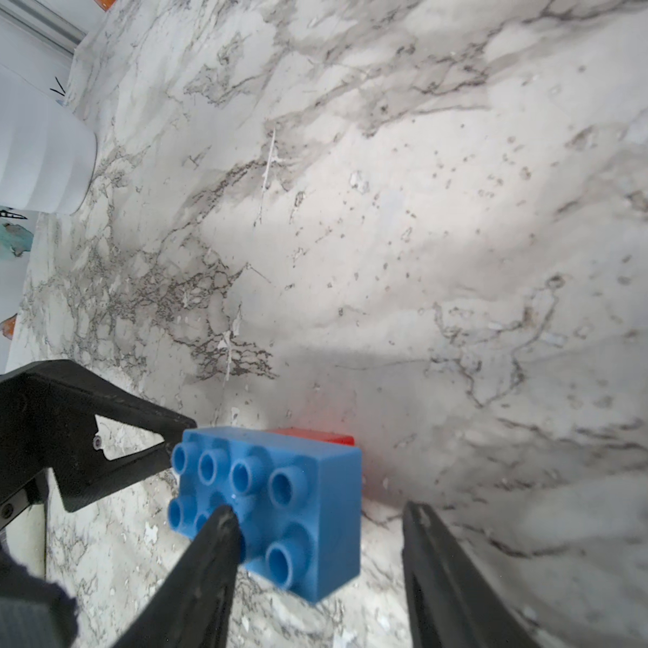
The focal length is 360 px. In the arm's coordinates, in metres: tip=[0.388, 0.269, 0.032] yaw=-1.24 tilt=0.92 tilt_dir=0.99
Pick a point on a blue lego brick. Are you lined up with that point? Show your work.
Blue lego brick: at (287, 504)
Where the gripper would land if lowered straight down: (316, 529)
Error right in the image ~ 0.003 m
Error up in the image ~ 0.009 m
Image right, in the arm's axes = (cos(yaw), sin(yaw)) = (cos(-1.24), sin(-1.24)) = (0.325, -0.946)
Image up, in the arm's axes = (-sin(yaw), cos(yaw)) = (0.946, 0.325)
Move = error right * image right + error up * image up = 0.003 * (0.325, -0.946) + 0.009 * (0.946, 0.325) = (0.009, 0.000) m
Target = tip + move = (0.388, 0.269) + (0.009, 0.000) = (0.397, 0.269) m
Length of the move = sqrt(0.009**2 + 0.000**2) = 0.009 m
Lined up (within 0.02 m)? 0.009 < 0.02, so yes
